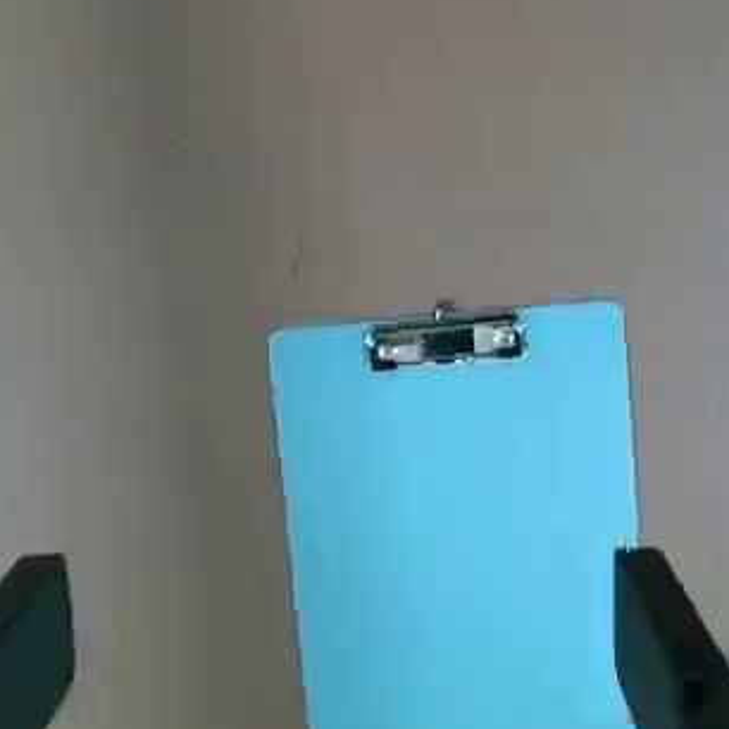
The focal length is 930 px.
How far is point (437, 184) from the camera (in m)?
0.57
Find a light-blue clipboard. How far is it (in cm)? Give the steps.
Position in the image: (460, 565)
Edge pixels: (292, 561), (637, 532)
Span in pixels = √((637 − 292)² + (561 − 532)²) = 346 px
Actual span ≈ 21.9 cm
Distance from the camera = focal length × actual span / span in pixels = 930 × 21.9 / 346 = 58.9 cm
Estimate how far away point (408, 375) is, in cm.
57.9
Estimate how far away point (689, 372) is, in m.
0.58
